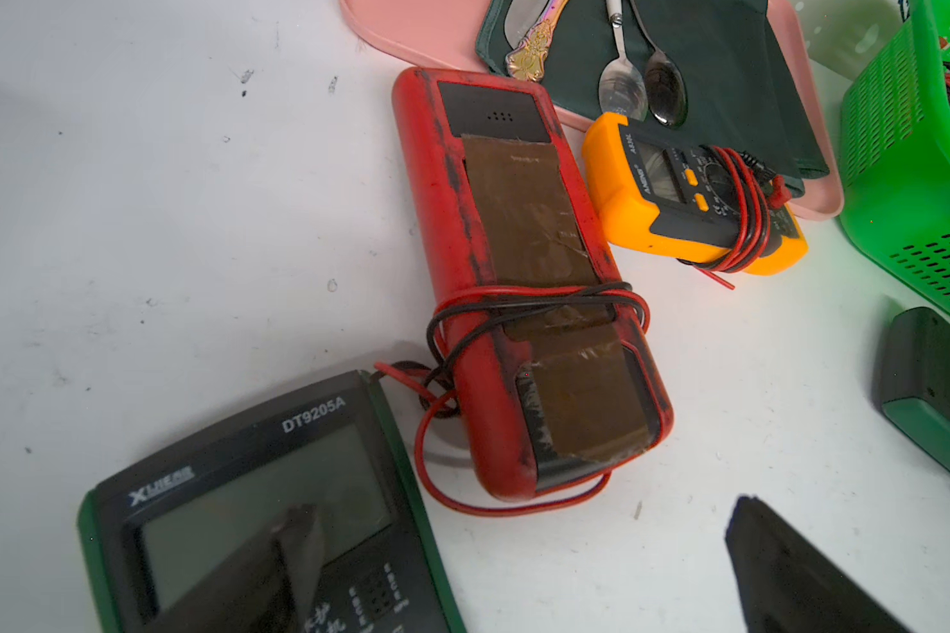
Input: The orange multimeter at x=683, y=190: lateral and vertical shift needed to align the TCP?
A. 83 millimetres to the right; 22 millimetres up B. 83 millimetres to the left; 22 millimetres down C. 83 millimetres to the right; 22 millimetres down D. 83 millimetres to the left; 22 millimetres up
Output: A
Input: Gripper needs to face the red multimeter at x=518, y=270. What's the shift across and up/down? Roughly is fine.
Output: 3 millimetres to the left; 9 millimetres up.
Input: Would the hand remain short of the red multimeter at x=518, y=270 following a 50 millimetres forward move along its axis?
A. No B. Yes
Output: B
